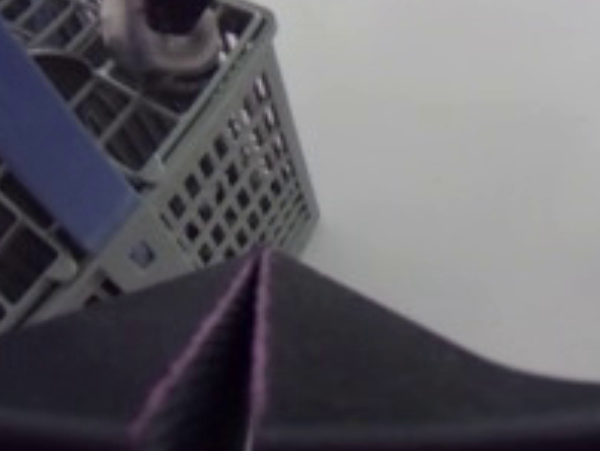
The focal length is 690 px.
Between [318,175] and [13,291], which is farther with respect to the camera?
[318,175]

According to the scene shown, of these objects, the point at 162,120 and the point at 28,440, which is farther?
the point at 162,120

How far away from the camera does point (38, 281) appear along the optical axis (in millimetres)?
158

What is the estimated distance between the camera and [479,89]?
0.306m

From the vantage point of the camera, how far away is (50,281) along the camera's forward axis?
15.6 cm

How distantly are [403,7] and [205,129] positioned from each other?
199 mm

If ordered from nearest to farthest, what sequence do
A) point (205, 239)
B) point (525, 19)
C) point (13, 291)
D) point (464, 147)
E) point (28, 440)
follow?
point (28, 440) < point (13, 291) < point (205, 239) < point (464, 147) < point (525, 19)

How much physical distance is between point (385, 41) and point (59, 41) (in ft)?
0.581

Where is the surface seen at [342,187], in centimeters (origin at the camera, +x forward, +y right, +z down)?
(29.6, 1.8, -1.6)

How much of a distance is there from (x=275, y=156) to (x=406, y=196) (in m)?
0.087

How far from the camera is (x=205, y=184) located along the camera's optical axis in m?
0.187

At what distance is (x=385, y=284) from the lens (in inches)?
10.72

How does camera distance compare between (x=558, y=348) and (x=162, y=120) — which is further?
(x=558, y=348)

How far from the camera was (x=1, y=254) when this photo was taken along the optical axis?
0.539ft

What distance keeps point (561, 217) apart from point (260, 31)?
15.6 cm

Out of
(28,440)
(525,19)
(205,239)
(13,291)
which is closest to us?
(28,440)

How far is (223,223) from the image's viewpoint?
20.7cm

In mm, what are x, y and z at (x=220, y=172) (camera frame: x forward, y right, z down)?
(192, -22, -15)

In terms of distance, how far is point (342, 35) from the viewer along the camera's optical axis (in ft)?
1.100

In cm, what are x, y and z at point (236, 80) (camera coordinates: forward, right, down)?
(17.9, -1.7, -3.8)

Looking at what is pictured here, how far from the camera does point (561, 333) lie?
25.0 cm

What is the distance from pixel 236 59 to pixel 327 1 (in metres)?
0.187

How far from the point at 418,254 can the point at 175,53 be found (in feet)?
0.471
